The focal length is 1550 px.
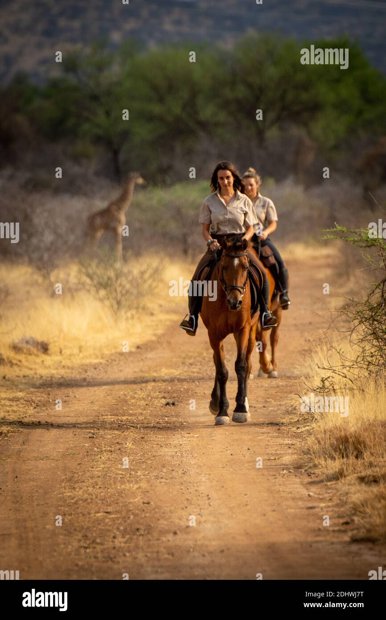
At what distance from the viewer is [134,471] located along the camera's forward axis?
496 inches

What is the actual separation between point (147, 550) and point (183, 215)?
32.2m

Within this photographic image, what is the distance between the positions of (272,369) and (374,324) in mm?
4684

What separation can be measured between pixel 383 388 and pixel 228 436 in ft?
5.04

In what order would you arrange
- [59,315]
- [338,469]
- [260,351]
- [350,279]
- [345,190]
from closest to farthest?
[338,469] < [260,351] < [59,315] < [350,279] < [345,190]

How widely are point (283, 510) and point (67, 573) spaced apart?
2.20 meters

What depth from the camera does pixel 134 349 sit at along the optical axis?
81.3ft

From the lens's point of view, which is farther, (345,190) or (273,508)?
(345,190)

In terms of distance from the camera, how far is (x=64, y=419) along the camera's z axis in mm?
16422

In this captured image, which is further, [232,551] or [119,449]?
[119,449]

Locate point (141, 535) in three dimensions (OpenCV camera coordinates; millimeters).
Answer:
(-325, 1432, 9867)

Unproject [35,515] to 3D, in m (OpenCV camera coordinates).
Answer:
(-1.10, 1.43, 10.79)

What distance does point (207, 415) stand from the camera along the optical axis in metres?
16.4

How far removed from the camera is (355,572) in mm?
8562

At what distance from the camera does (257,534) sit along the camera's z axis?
9750 millimetres

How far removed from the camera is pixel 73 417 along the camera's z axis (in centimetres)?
1656

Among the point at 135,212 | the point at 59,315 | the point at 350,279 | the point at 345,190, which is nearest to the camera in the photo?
the point at 59,315

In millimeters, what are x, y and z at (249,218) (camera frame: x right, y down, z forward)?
(591, -956, 16250)

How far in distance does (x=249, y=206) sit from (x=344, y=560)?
25.6 ft

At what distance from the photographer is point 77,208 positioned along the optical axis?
150 feet

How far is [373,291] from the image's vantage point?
15.3 metres

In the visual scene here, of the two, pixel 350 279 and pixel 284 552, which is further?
pixel 350 279

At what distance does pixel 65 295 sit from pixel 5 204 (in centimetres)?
717
